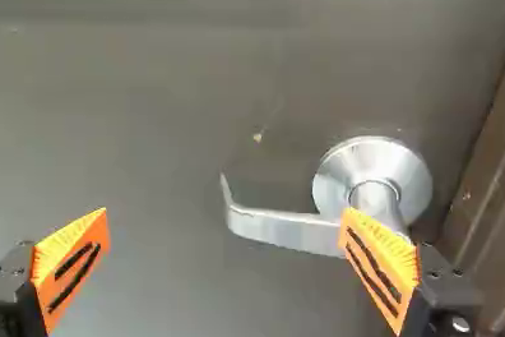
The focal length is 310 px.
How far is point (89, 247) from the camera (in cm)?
16.5
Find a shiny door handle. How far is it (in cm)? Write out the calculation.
Pixel: (374, 175)
Opposite edges: (229, 227), (430, 176)
Size in the image = sqrt((430 - 229)^2 + (227 - 176)^2) = 207 px
Physical size ≈ 15.6 cm
Distance = focal length * physical size / size in the image = 310 * 15.6 / 207 = 23.4 cm
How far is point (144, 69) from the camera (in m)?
0.263
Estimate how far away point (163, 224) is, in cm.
33.3
